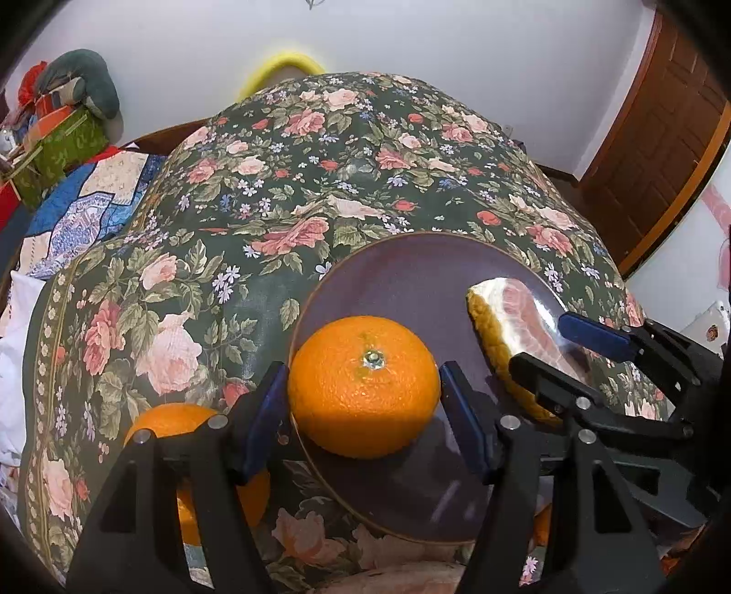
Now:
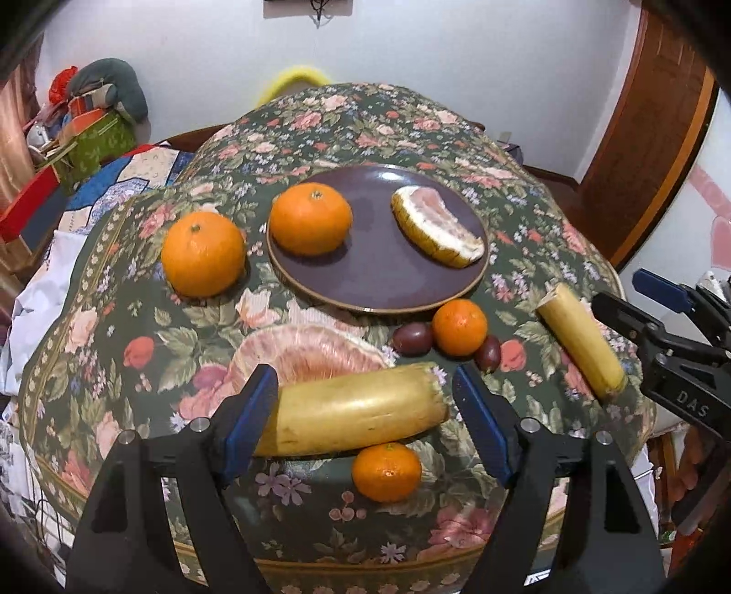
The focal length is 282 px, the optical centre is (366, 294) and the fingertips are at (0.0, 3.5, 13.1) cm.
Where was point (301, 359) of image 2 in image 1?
out of view
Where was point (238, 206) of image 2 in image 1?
[222, 327]
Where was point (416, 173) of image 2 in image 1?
[488, 242]
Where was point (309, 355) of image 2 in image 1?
out of view
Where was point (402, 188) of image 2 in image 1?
[484, 285]
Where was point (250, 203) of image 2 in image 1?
[242, 320]
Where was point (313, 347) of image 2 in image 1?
out of view
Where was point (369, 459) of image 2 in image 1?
out of view
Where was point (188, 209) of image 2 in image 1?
[141, 327]
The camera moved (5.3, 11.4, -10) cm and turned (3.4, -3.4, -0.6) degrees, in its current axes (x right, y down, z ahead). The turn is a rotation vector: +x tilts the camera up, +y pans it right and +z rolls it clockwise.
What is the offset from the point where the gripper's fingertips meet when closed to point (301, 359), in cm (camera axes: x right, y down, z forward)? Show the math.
Match in image 1: out of view, so can't triangulate
Depth by eye ≈ 15.2 cm
Right of the camera = (x − centre x) × depth ÷ focal length = (301 − 366) × 15.2 ÷ 282 = -3.5 cm
Down from the camera = (y − centre y) × depth ÷ focal length = (359 − 294) × 15.2 ÷ 282 = 3.5 cm
Offset = (right, down, depth) − fingertips = (-3.5, 3.5, 15.2) − (0.0, 3.5, 13.1) = (-3.5, 0.0, 2.1) cm
Would closing now pinch that exact spot? no
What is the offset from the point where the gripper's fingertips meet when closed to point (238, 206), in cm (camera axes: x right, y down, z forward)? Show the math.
Match in image 1: (222, 327)
Lens distortion: too large to triangulate
Depth by eye ≈ 24.8 cm
Right of the camera ≈ -12.6 cm
Down from the camera ≈ -8.7 cm
Offset = (right, down, depth) − fingertips = (-12.6, -8.7, 24.8) − (0.0, 3.5, 13.1) = (-12.6, -12.2, 11.7) cm
Would closing now pinch that exact spot? no
